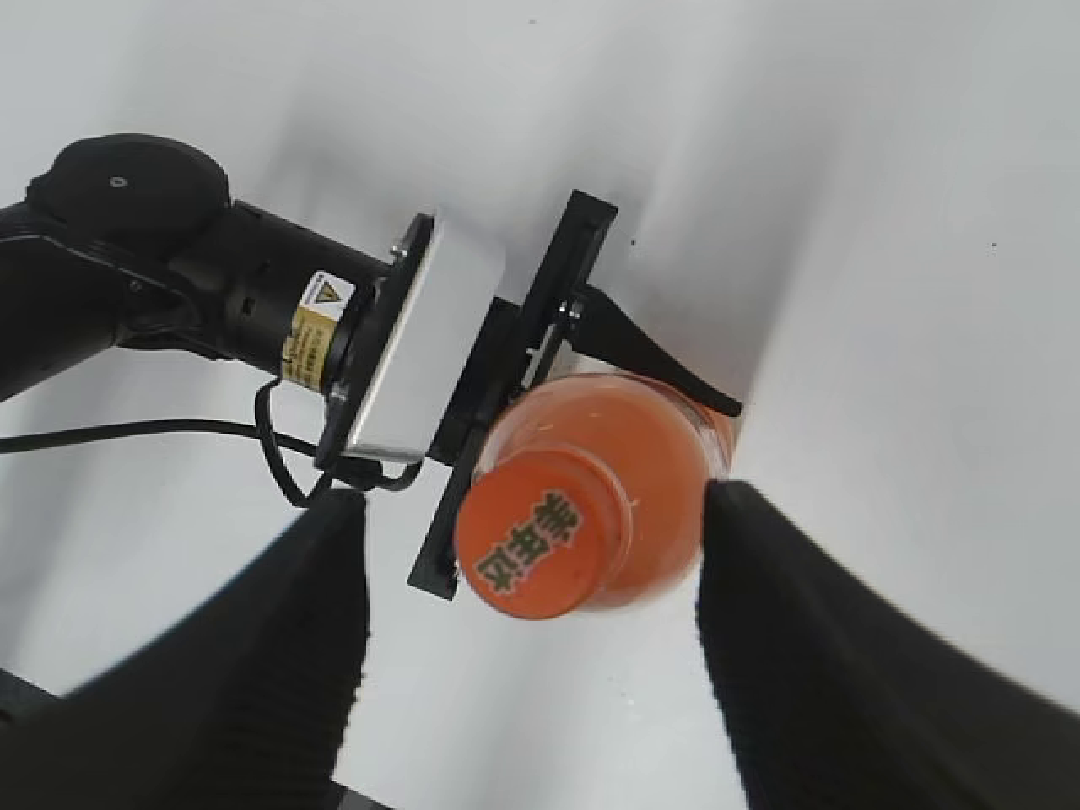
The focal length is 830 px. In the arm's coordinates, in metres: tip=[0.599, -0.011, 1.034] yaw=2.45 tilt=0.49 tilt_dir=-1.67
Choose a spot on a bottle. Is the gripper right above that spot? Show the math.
Bottle: at (579, 515)
Where the gripper would land: (616, 481)
Gap right in the picture: about -0.007 m
Gap up in the picture: about -0.006 m
Picture right, in the arm's axes = (cos(yaw), sin(yaw)) = (cos(2.45), sin(2.45)) = (-0.770, 0.638)
Picture up, in the arm's axes = (-sin(yaw), cos(yaw)) = (-0.638, -0.770)
Move = gap right * picture right + gap up * picture up = -0.007 * (-0.770, 0.638) + (-0.006) * (-0.638, -0.770) = (0.009, 0.000) m
Goal = tip + move = (0.599, -0.011) + (0.009, 0.000) = (0.608, -0.011) m
Length of the move = sqrt(0.009^2 + 0.000^2) = 0.009 m
Lined up (within 0.02 m)? 0.009 < 0.02, so yes
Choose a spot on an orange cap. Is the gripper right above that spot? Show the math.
Orange cap: at (537, 539)
Where the gripper would land: (616, 481)
Gap right in the picture: about -0.016 m
Gap up in the picture: about -0.011 m
Picture right, in the arm's axes = (cos(yaw), sin(yaw)) = (cos(2.45), sin(2.45)) = (-0.770, 0.638)
Picture up, in the arm's axes = (-sin(yaw), cos(yaw)) = (-0.638, -0.770)
Move = gap right * picture right + gap up * picture up = -0.016 * (-0.770, 0.638) + (-0.011) * (-0.638, -0.770) = (0.019, -0.002) m
Goal = tip + move = (0.599, -0.011) + (0.019, -0.002) = (0.618, -0.013) m
Length of the move = sqrt(0.019^2 + (-0.002)^2) = 0.019 m
Lined up (within 0.02 m)? 0.019 < 0.02, so yes
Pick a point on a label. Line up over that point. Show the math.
Label: at (328, 294)
Where the gripper would land: (616, 481)
Gap right in the picture: about -0.145 m
Gap up in the picture: about 0.056 m
Picture right, in the arm's axes = (cos(yaw), sin(yaw)) = (cos(2.45), sin(2.45)) = (-0.770, 0.638)
Picture up, in the arm's axes = (-sin(yaw), cos(yaw)) = (-0.638, -0.770)
Move = gap right * picture right + gap up * picture up = -0.145 * (-0.770, 0.638) + 0.056 * (-0.638, -0.770) = (0.076, -0.136) m
Goal = tip + move = (0.599, -0.011) + (0.076, -0.136) = (0.675, -0.147) m
Length of the move = sqrt(0.076^2 + (-0.136)^2) = 0.156 m
Lined up before the move (within 0.02 m)? 0.156 >= 0.02, so no
